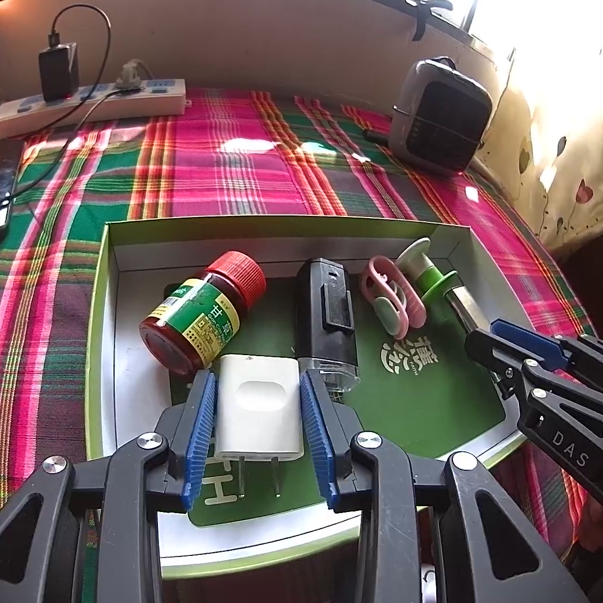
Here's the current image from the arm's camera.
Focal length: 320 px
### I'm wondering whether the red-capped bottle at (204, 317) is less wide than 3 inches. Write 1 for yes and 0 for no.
1

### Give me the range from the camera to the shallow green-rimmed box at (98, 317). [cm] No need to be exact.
Depth: 12 centimetres.

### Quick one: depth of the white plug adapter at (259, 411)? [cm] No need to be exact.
I'd estimate 11 centimetres.

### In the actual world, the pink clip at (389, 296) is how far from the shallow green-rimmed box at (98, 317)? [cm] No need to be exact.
Around 14 centimetres.

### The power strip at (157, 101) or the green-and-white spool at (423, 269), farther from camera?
The power strip is the more distant one.

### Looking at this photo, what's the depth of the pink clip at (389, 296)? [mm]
I'd estimate 164 millimetres.

